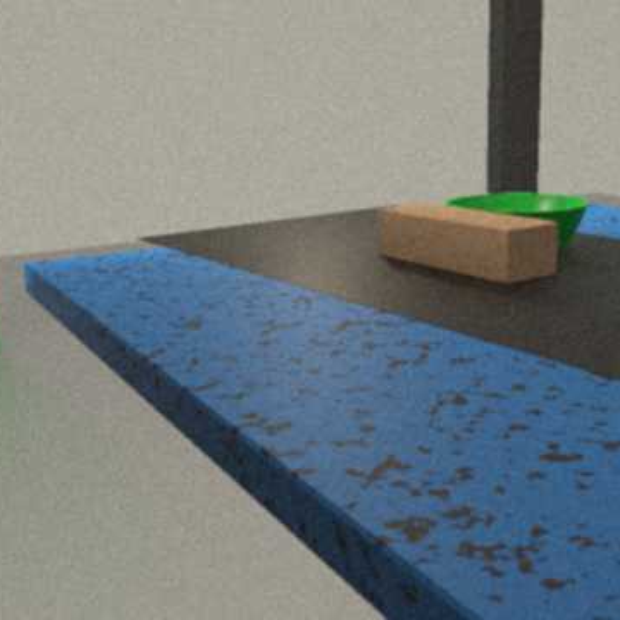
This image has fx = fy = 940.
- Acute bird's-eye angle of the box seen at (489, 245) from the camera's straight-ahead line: 33 degrees
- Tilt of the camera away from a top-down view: 76 degrees
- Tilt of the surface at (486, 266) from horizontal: 90 degrees
